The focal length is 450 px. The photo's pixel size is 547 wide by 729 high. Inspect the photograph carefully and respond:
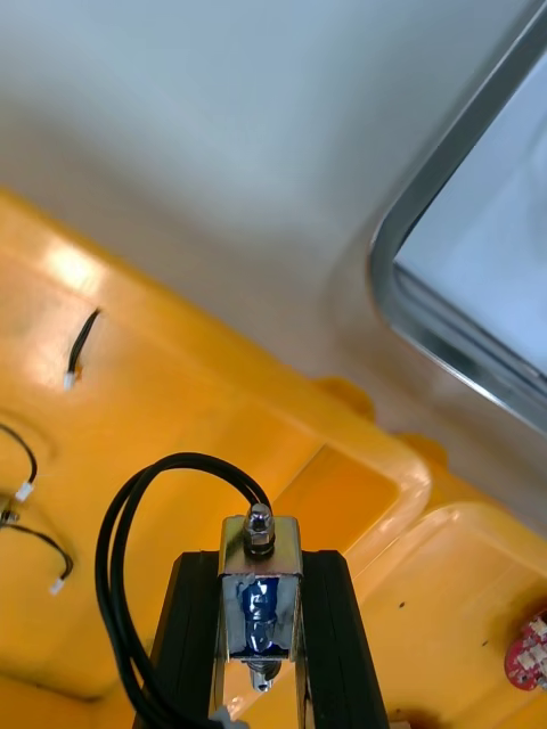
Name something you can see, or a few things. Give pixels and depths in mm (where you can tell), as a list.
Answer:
- looped black cable (188, 458)
- yellow bin (171, 376): 232 mm

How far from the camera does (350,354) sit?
0.236 m

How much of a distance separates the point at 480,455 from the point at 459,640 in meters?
0.167

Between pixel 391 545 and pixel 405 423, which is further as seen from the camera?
pixel 405 423

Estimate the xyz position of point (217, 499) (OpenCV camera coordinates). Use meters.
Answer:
(-0.027, 0.087, 0.266)

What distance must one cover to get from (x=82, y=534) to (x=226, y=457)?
0.103 metres

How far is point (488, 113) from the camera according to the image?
0.168 m

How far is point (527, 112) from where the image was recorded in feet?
0.634

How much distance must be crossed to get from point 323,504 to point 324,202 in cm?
15.0

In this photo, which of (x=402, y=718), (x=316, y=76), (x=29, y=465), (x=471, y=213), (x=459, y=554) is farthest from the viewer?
(x=402, y=718)

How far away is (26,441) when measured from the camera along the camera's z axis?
24.1cm

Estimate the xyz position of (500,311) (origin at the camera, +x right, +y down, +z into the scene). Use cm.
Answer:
(12.2, -2.2, 22.8)

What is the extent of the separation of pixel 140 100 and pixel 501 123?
156 mm

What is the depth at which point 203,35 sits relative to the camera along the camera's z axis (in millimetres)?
177

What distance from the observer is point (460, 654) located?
1.110 feet

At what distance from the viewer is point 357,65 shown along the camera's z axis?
18.5cm

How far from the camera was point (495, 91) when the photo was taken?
6.49 inches

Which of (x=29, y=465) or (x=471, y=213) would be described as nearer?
(x=471, y=213)
